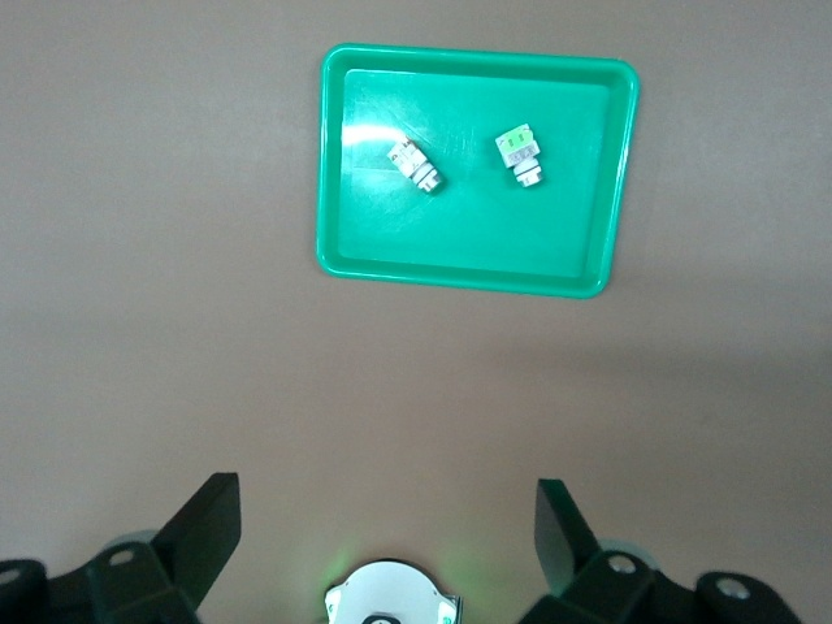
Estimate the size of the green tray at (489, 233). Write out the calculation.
Physical size ~ 33.4 cm
Edge pixels: (321, 162), (623, 180)
Size in pixels = sqrt((623 - 321)**2 + (180 - 162)**2) = 303 px
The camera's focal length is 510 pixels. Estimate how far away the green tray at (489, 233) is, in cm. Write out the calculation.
Distance from the camera = focal length * physical size / size in pixels = 510 * 33.4 / 303 = 56.2 cm
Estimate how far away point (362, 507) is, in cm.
69.5
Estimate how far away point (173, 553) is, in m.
0.114
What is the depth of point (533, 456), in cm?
65.6
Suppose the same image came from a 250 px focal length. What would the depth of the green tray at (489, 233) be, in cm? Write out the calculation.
Distance from the camera = focal length * physical size / size in pixels = 250 * 33.4 / 303 = 27.6 cm
